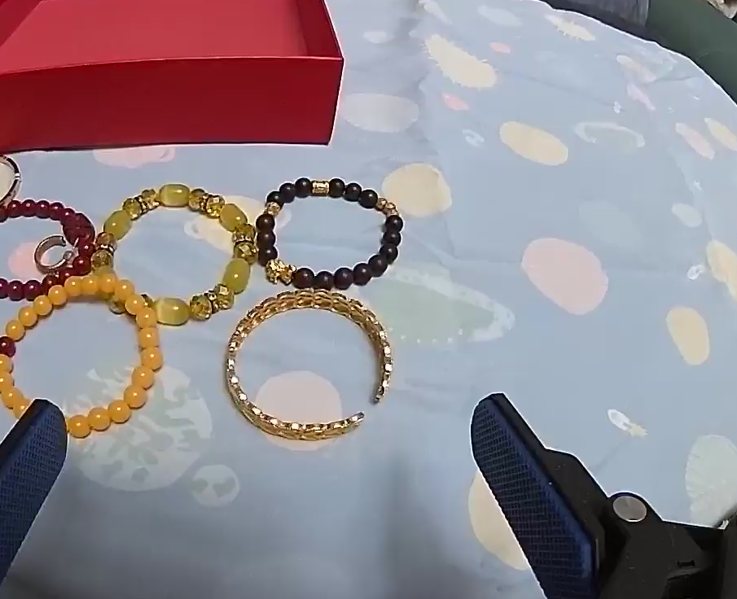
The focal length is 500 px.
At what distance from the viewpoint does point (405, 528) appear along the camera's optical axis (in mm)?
147

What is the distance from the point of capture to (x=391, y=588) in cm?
13.5

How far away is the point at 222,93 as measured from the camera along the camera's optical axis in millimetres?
210

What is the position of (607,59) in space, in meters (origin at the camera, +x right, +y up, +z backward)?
(0.251, 0.229, -0.425)

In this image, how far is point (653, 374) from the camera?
0.203 meters

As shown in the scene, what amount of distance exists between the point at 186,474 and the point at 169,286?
7.3 cm

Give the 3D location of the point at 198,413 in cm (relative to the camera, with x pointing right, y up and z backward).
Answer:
(-5.4, -3.8, -15.5)

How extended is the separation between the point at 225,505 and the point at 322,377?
2.20 inches

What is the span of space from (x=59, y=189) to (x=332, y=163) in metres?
0.133

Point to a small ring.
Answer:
[50,253]

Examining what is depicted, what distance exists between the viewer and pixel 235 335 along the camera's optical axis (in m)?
0.171

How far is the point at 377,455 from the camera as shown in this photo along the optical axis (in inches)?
6.30

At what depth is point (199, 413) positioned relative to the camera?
0.509 ft

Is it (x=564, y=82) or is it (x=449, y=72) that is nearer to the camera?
(x=449, y=72)

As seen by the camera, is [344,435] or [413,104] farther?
[413,104]

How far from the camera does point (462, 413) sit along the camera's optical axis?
175mm

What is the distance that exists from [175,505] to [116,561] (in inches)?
1.02

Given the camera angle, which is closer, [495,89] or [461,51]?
[495,89]
